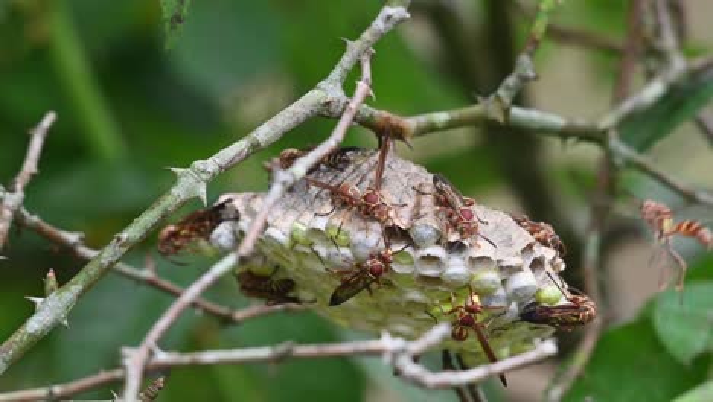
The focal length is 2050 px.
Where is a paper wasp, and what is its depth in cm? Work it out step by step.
Pixel: (471, 323)
Endpoints: (451, 294), (503, 386)
Apparent size = √((503 − 451)² + (386 − 294)²) = 106 px
Real size ≈ 2.1 cm
Depth = focal length × real size / apparent size = 2050 × 2.1 / 106 = 40.6 cm
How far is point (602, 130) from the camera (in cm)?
50.6
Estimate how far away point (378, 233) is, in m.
0.413
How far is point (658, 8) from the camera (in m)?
0.572
